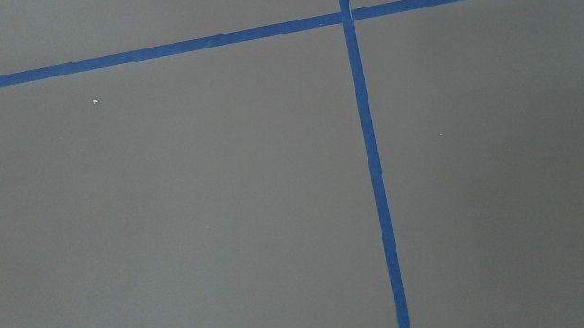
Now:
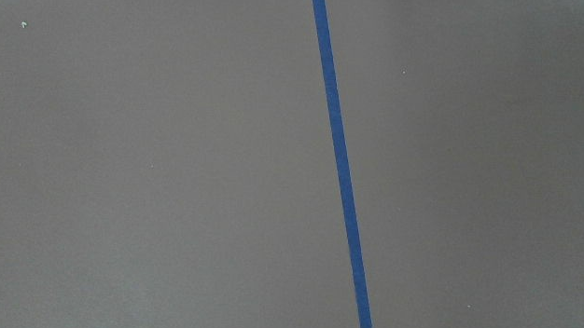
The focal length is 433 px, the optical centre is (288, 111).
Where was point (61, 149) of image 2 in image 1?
[126, 212]
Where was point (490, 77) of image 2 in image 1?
[526, 137]
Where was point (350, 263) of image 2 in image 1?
[397, 320]
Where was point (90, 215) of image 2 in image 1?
[152, 274]
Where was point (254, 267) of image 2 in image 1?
[304, 324]
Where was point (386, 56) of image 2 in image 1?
[423, 119]
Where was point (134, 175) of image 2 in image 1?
[191, 236]
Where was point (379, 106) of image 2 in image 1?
[418, 167]
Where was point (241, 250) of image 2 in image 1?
[291, 307]
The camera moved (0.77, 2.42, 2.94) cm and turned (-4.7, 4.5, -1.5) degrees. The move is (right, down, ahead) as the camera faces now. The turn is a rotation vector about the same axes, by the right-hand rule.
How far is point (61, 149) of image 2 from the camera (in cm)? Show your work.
Same point in image 1: (126, 212)
Lens distortion: small
Without the rotation = (126, 212) rotated by (4.7, -4.5, 1.5) degrees = (87, 173)
Disparity in x = 87 − 61 = 26 px
Pixels from centre = 87 − 288 = -201 px
Depth = (focal length × move right − pixels from centre × move ahead) / disparity = (433 × 0.77 − (-201) × 2.94) / 26 = (333.41 − (-590.94)) / 26 = 924.35 / 26 = 35.6 cm
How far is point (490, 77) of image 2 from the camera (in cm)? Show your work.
Same point in image 1: (526, 137)
Lens distortion: small
Without the rotation = (526, 137) rotated by (4.7, -4.5, 1.5) degrees = (483, 107)
Disparity in y = 107 − 77 = 30 px
Pixels from centre = 107 − 111 = -4 px
Depth = (focal length × move down − pixels from centre × move ahead) / disparity = (433 × 2.42 − (-4) × 2.94) / 30 = (1047.86 − (-11.76)) / 30 = 1059.62 / 30 = 35.3 cm
